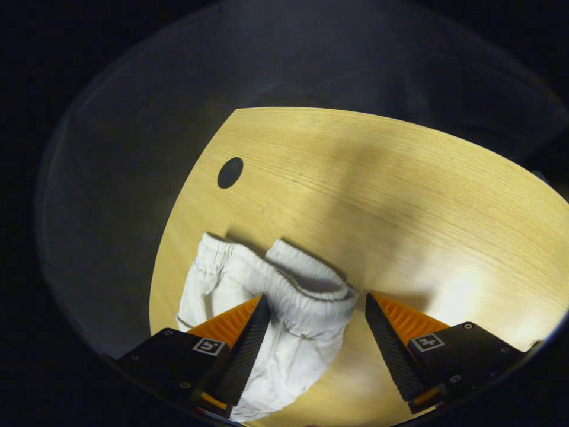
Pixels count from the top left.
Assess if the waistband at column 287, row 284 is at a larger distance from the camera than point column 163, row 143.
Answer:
No
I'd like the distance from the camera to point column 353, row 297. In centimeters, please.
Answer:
12.6 cm
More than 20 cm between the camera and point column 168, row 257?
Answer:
Yes
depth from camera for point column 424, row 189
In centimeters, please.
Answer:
13.9 cm
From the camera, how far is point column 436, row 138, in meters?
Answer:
0.143 m
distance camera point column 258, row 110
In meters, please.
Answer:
0.317 m
